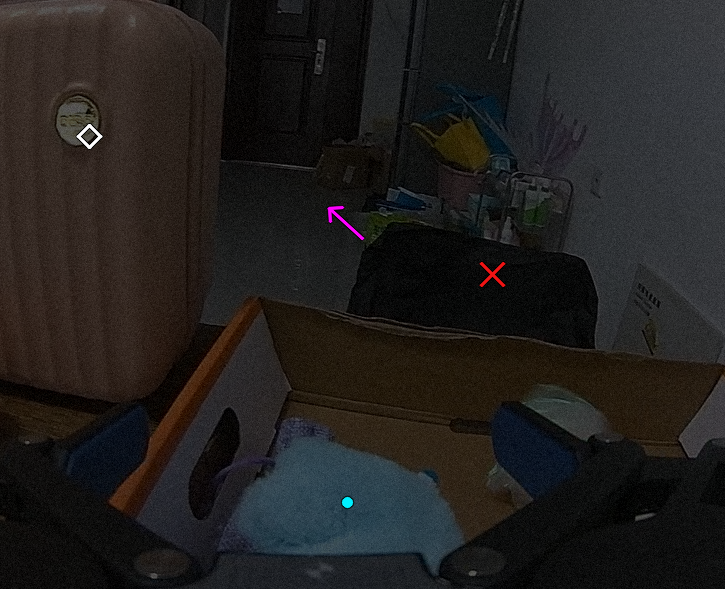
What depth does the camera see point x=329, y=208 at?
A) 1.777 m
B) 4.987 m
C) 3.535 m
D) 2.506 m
C) 3.535 m
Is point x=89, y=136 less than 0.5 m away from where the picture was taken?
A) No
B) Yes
B) Yes
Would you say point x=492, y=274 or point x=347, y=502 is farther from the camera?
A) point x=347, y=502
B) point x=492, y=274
B) point x=492, y=274
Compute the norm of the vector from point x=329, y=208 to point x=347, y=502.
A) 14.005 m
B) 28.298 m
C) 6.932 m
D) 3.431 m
D) 3.431 m
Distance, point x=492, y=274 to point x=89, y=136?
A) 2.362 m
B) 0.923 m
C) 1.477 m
B) 0.923 m
